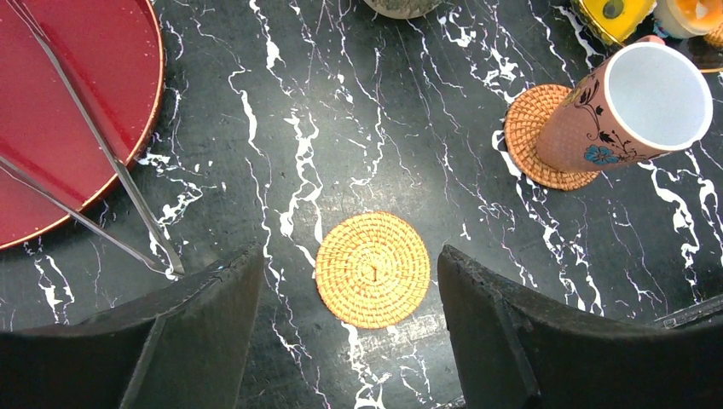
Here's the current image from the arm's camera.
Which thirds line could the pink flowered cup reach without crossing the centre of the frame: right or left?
right

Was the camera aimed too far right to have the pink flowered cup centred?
no

